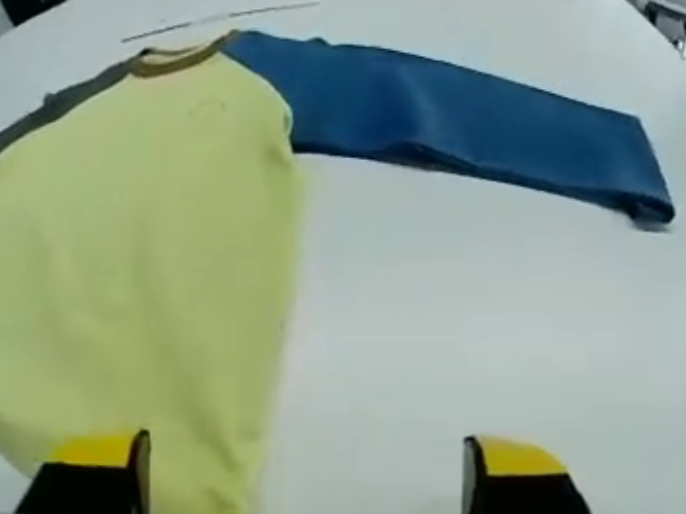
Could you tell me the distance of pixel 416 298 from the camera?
18.8 cm

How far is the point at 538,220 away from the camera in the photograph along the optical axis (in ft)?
0.674

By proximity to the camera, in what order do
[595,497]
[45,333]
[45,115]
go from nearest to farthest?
[595,497], [45,333], [45,115]

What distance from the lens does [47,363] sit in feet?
0.592

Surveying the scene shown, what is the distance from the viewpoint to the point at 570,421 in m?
0.144

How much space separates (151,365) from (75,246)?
117 mm

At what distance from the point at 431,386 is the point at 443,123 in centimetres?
17.0

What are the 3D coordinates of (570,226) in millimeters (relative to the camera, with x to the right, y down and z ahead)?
(125, -16, 201)

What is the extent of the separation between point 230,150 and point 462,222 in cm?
15.6

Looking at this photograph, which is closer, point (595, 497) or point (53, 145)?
point (595, 497)

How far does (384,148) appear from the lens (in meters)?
0.246

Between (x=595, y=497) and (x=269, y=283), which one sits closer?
(x=595, y=497)

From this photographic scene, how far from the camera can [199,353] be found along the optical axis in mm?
179

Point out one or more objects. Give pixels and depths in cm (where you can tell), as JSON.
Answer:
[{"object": "blue sleeve", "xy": [460, 119], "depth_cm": 25.7}, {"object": "dark grey sleeve", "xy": [12, 135]}, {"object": "thin pale strip", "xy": [227, 8], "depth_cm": 46.0}]

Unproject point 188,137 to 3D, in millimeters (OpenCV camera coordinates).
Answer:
(-113, -89, 278)

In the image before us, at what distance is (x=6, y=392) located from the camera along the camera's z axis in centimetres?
16.9

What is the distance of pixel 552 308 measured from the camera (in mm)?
176

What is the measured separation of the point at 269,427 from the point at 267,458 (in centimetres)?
1.4
